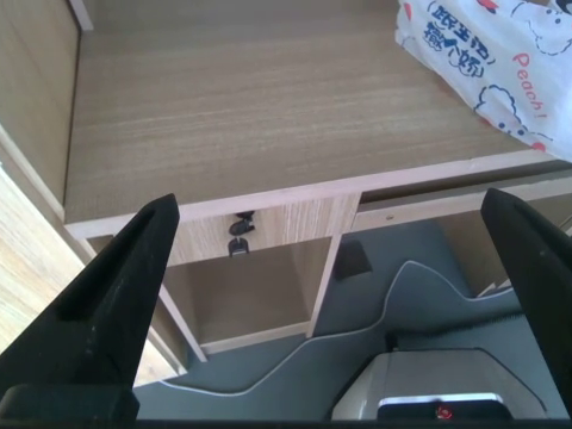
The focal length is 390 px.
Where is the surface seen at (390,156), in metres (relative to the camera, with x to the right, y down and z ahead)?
(0.113, -0.062, 0.424)

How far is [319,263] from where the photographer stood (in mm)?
673

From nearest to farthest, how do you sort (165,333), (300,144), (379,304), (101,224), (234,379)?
(101,224) < (300,144) < (165,333) < (234,379) < (379,304)

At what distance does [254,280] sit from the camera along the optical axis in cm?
93.8

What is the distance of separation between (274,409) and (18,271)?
0.676 metres

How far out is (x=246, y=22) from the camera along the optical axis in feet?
1.860

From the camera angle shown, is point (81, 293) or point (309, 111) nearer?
point (81, 293)

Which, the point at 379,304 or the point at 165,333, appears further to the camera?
the point at 379,304

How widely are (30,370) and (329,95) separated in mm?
455

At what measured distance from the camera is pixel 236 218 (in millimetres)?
413

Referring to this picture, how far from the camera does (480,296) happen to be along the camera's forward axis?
1058mm

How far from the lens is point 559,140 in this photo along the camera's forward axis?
409 mm

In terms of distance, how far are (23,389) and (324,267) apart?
59.6 cm

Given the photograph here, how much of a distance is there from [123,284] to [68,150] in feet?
1.227

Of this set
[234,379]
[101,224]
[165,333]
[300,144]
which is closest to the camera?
[101,224]

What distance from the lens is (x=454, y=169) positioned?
0.432 m

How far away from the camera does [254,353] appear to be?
0.958 meters

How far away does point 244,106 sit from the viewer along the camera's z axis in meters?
0.461

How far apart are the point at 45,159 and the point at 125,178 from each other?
70mm

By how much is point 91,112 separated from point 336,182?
0.938 ft

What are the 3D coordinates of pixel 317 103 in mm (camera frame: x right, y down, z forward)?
(38, -133, 470)

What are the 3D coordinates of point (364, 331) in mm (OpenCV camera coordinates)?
(200, 302, 997)

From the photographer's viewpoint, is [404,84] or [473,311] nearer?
[404,84]
